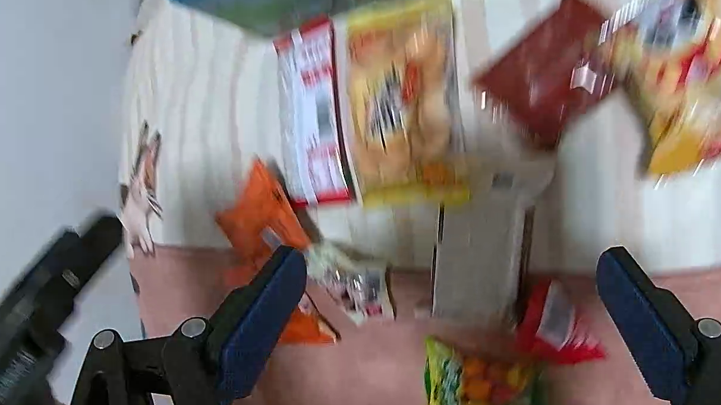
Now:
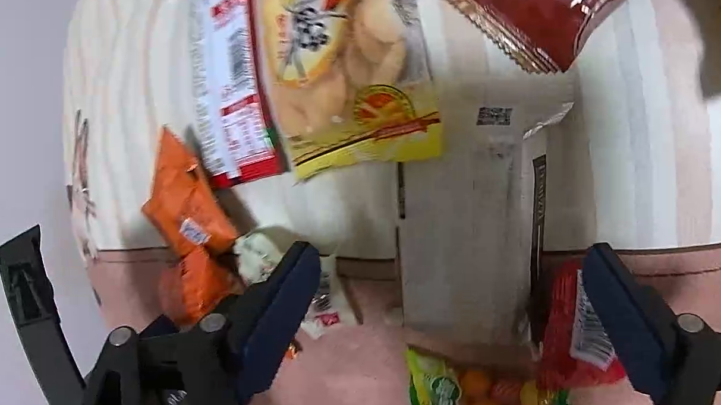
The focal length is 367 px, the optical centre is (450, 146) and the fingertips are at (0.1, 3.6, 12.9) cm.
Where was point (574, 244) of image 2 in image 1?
[547, 269]
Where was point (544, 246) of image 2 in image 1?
[528, 270]
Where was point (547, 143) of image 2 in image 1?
[534, 201]
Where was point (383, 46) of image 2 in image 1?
[436, 131]
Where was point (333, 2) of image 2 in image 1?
[406, 97]
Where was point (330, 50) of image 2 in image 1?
[402, 129]
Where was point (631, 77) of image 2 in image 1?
[590, 163]
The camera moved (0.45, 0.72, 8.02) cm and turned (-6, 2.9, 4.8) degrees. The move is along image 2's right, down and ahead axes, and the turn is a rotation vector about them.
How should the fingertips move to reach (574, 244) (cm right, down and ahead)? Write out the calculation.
In image 1: (547, 269)
Lens distortion: small
Without the rotation = (547, 269) rotated by (6, -2.9, -4.8) degrees = (533, 219)
Shift in x = 533 - 574 = -41 px
Pixels from centre = 533 - 450 = 83 px
Depth = (focal length * move right - pixels from centre * move ahead) / shift = (367 * 0.45 - 83 * 8.02) / (-41) = (165.15 - 665.66) / (-41) = -500.51 / (-41) = 12.2 cm
Right of the camera ~ 4.4 cm
Down from the camera ~ 3.5 cm
Offset = (right, down, depth) - fingertips = (4.4, 3.5, 12.2) - (0.1, 3.6, 12.9) = (4.3, -0.1, -0.7) cm
Would the fingertips close on that exact spot? maybe
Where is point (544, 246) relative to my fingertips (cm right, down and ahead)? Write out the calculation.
In image 1: (528, 270)
Lens distortion: small
Without the rotation = (528, 270) rotated by (6, -2.9, -4.8) degrees = (515, 222)
Shift in x = 515 - 544 = -29 px
Pixels from centre = 515 - 450 = 65 px
Depth = (focal length * move right - pixels from centre * move ahead) / shift = (367 * 0.45 - 65 * 8.02) / (-29) = (165.15 - 521.3) / (-29) = -356.15 / (-29) = 12.3 cm
Right of the camera ~ 3.3 cm
Down from the camera ~ 3.5 cm
Offset = (right, down, depth) - fingertips = (3.3, 3.5, 12.3) - (0.1, 3.6, 12.9) = (3.2, -0.1, -0.6) cm
Would the fingertips close on that exact spot? maybe
